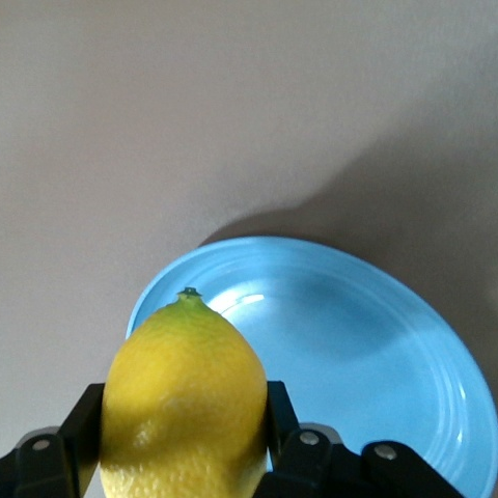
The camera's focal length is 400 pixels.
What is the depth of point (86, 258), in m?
0.277
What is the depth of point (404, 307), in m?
0.187
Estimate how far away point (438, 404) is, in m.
0.191
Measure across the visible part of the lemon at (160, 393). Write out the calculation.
Physical span ≈ 5.6 cm
Edges: (103, 393), (267, 393)
Apparent span = 267 - 103 = 164 px
